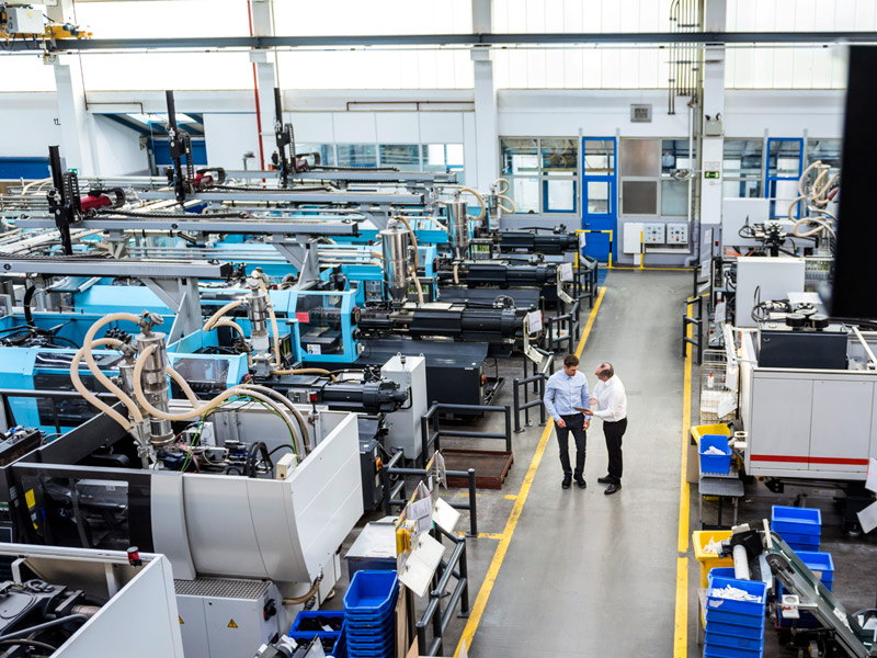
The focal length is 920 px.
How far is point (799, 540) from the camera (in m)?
6.773
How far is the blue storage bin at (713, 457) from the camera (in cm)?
778.5
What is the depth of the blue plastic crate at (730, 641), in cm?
556.2
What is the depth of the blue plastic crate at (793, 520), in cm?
679.3
